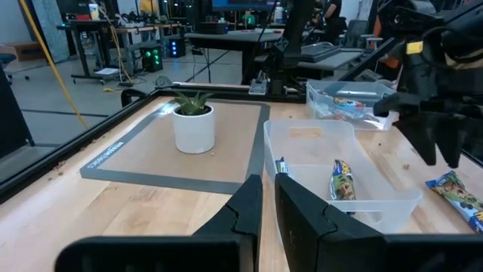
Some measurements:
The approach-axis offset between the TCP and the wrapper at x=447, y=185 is 20.7 cm.
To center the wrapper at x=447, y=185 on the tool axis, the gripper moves 28.0 cm right and 12.5 cm down.
